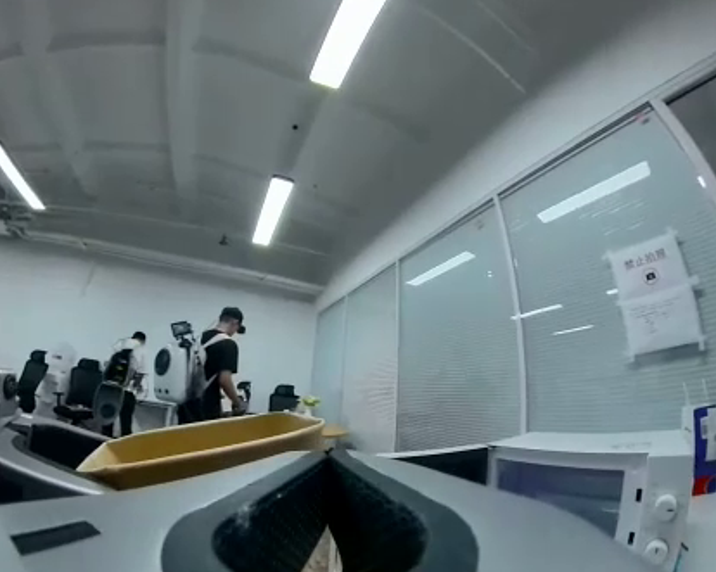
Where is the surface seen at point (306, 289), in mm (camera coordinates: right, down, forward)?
(-784, 47, 3989)

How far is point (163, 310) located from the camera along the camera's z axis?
3103mm

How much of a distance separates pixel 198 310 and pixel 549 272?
391.9 cm

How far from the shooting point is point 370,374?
7.871 ft

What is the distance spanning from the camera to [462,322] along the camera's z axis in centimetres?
163.0

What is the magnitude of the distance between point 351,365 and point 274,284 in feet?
6.15

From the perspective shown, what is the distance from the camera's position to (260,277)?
140.38 inches

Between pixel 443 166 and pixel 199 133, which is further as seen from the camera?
pixel 199 133

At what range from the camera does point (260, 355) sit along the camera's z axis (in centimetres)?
355.9

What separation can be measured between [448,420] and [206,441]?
164.3cm

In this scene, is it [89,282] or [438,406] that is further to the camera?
[89,282]

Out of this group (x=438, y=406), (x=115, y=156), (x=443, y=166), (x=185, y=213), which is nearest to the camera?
(x=438, y=406)

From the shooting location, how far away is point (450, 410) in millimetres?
1504

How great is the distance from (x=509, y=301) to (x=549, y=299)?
0.23 meters

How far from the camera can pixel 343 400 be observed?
2732mm

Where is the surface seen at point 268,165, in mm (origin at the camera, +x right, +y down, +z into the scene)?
(-1040, -1485, 2961)

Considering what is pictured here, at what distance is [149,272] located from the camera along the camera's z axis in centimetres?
317.7

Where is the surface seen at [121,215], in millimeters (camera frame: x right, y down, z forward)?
(-3095, -1060, 2699)

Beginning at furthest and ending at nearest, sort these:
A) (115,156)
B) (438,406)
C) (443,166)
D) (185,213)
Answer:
(185,213), (115,156), (443,166), (438,406)

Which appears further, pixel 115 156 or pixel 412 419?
pixel 115 156

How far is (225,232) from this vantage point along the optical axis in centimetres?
307.0

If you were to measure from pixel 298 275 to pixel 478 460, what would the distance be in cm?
392.5

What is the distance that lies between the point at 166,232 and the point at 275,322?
7.229 ft
